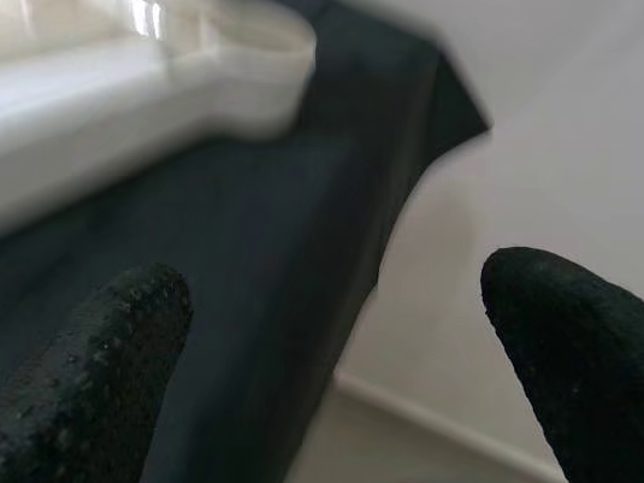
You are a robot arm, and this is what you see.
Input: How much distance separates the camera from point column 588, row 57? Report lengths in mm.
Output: 430 mm
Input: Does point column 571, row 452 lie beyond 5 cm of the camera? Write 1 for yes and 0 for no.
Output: 1
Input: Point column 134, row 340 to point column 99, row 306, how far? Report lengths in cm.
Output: 0.8 cm
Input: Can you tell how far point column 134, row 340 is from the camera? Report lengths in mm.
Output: 73 mm
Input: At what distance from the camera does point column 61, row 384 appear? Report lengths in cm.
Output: 5.9 cm
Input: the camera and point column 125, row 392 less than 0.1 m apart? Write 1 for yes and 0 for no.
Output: 1
